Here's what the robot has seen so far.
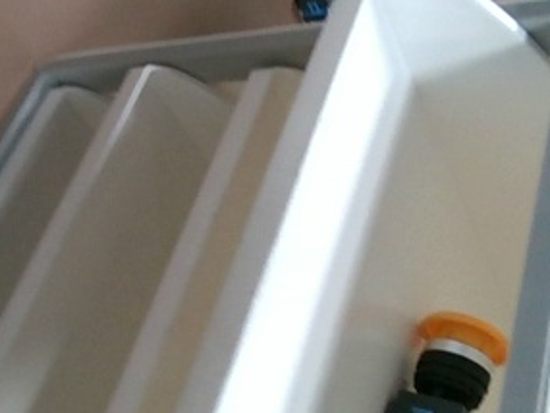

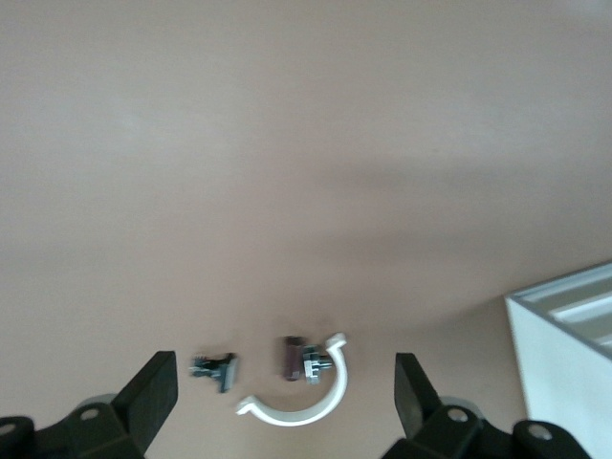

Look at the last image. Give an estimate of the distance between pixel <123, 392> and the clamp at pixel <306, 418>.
About 20.8 in, straight-line.
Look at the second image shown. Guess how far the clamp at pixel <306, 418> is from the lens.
About 23.0 in from the camera.
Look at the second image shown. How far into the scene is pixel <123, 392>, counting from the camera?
Approximately 4.7 in.
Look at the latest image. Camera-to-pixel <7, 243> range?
Its depth is about 19.9 in.
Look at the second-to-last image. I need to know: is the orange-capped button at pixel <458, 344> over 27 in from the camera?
No.
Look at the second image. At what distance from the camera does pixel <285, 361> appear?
22.0 in from the camera.
